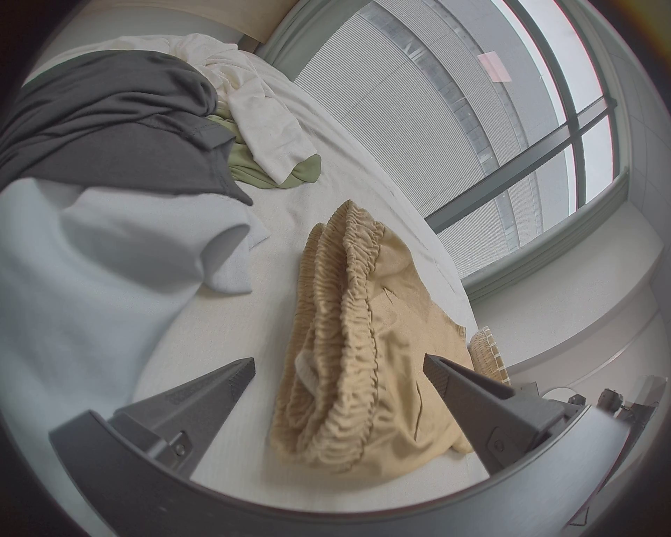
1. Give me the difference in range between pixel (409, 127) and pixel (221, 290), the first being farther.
29.8 inches.
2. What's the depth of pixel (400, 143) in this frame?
36.4 inches.
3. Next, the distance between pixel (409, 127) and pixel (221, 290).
48.7 inches.
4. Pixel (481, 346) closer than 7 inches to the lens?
No.
